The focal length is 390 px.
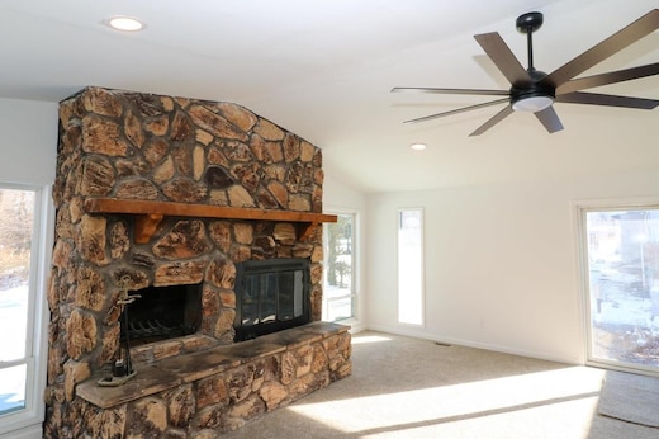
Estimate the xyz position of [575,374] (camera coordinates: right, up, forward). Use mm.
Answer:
(2696, -1696, 4089)

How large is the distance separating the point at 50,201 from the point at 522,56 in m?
3.62

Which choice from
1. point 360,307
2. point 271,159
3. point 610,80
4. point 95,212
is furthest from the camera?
point 360,307

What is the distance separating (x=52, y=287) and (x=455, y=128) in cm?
370

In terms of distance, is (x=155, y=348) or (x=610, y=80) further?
(x=155, y=348)

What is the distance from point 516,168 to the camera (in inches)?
180

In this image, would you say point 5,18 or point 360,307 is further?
point 360,307

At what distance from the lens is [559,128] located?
243cm

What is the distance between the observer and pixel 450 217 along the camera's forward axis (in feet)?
18.2

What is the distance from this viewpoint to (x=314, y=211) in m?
4.56

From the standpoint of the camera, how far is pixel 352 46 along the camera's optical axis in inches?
95.4

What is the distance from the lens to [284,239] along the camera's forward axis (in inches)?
164

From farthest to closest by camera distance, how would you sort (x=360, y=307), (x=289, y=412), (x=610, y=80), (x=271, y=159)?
(x=360, y=307) > (x=271, y=159) > (x=289, y=412) > (x=610, y=80)

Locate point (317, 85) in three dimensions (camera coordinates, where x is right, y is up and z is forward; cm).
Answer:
(-9, 106, 314)

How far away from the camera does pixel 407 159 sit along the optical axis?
15.6 feet

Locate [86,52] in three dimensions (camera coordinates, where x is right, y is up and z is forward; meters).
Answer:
(-1.39, 0.96, 2.37)

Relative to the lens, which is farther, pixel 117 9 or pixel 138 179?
pixel 138 179

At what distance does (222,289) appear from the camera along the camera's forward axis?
3.54 m

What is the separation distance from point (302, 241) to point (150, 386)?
213cm

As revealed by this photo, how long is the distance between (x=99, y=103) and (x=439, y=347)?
467 cm

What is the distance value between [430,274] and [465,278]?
544mm

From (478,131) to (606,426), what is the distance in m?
2.53

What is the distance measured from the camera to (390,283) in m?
6.13
